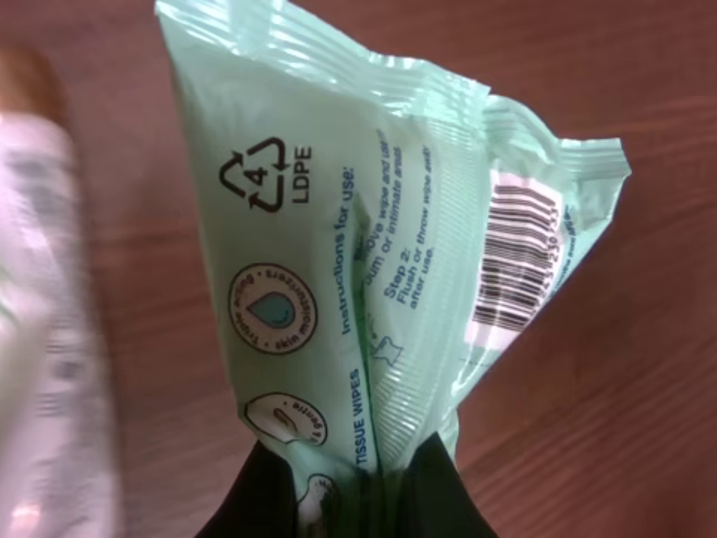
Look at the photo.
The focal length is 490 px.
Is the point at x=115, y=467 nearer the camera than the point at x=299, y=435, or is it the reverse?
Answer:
The point at x=299, y=435
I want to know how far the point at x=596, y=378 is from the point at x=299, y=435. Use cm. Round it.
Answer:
About 30 cm
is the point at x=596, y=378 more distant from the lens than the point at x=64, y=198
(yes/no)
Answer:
Yes
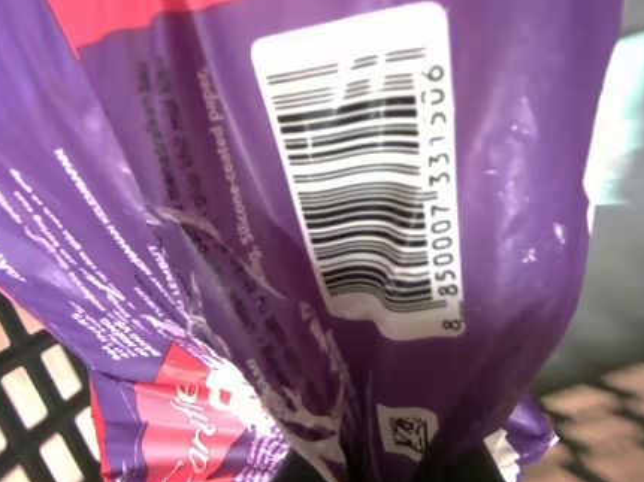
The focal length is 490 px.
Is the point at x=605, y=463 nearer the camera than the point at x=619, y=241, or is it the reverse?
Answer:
The point at x=605, y=463
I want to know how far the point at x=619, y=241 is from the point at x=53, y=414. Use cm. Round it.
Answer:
About 30 cm
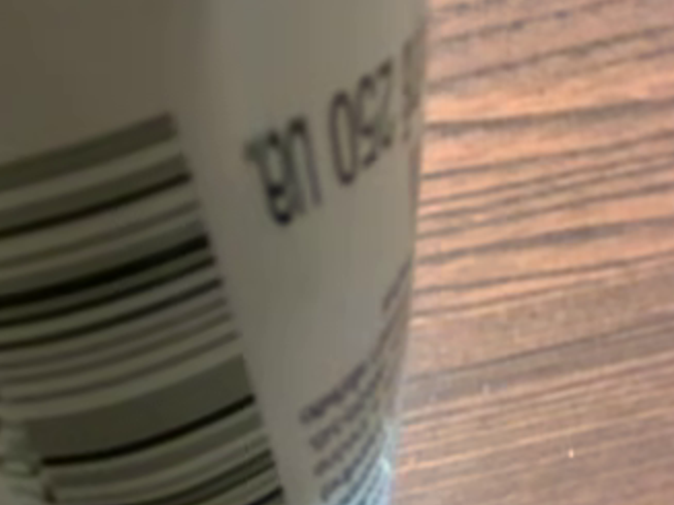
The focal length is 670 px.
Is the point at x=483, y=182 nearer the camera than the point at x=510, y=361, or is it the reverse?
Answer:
The point at x=483, y=182
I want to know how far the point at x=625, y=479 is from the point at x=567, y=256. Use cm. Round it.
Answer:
About 9 cm
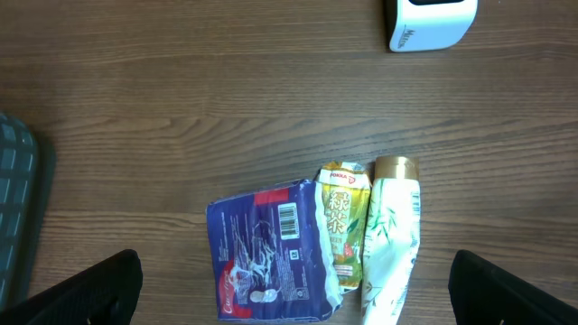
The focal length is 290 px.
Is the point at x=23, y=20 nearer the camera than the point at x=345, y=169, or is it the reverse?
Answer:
The point at x=345, y=169
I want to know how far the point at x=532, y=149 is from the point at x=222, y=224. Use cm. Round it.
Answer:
About 38 cm
